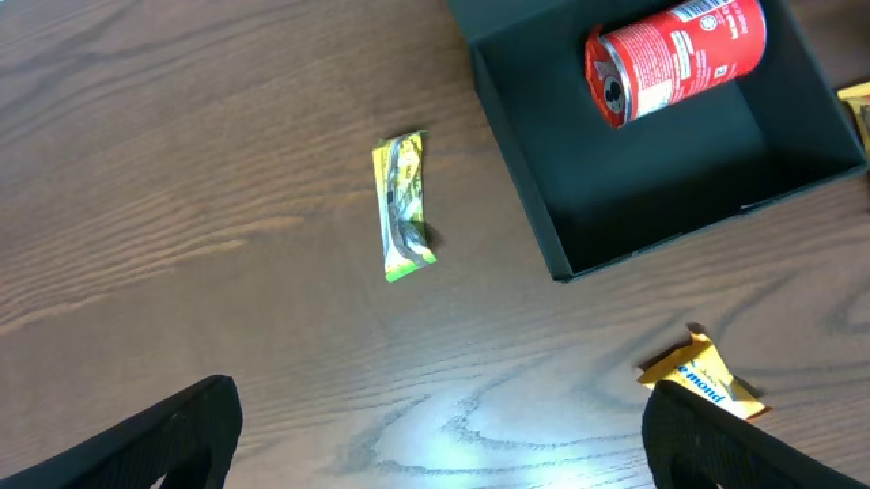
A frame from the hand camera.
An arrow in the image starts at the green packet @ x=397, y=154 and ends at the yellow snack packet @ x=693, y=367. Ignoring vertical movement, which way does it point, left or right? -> Right.
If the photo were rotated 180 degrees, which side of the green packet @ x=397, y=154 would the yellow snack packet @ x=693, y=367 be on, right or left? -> Left.
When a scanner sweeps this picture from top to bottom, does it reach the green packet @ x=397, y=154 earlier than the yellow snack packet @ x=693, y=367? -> Yes.
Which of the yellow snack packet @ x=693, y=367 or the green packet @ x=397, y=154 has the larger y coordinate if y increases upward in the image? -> The green packet.
